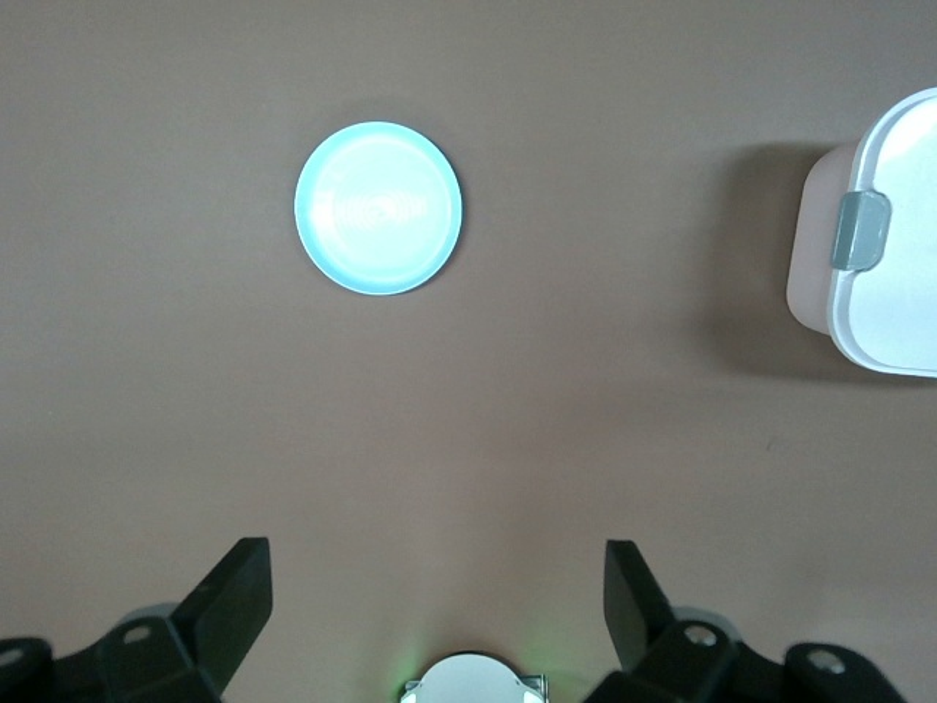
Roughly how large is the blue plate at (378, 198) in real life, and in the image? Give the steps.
Actual span ≈ 18.4 cm
Edges: (378, 122), (378, 293)
Span in the image = 293 - 122 = 171 px
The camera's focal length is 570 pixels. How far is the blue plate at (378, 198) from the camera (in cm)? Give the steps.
Depth = focal length * actual span / span in the image = 570 * 18.4 / 171 = 61.3 cm
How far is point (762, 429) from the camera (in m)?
0.669
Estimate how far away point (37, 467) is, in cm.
71.6
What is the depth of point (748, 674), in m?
0.100
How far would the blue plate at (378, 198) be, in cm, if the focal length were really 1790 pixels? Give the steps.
Depth = focal length * actual span / span in the image = 1790 * 18.4 / 171 = 192.6 cm
